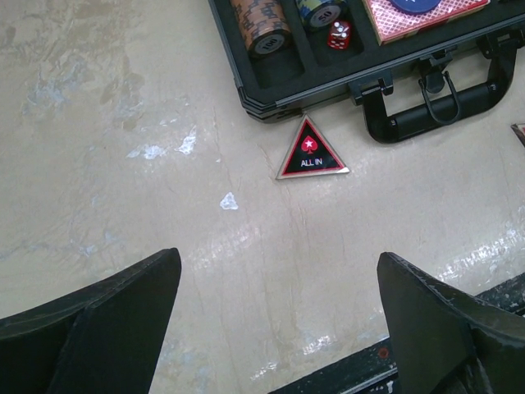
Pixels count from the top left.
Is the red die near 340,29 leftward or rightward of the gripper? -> right
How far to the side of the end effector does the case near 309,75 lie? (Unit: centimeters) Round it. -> right 2
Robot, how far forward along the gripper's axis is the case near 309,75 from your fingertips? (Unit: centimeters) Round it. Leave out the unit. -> 19
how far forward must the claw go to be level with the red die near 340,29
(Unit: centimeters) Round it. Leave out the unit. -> 22
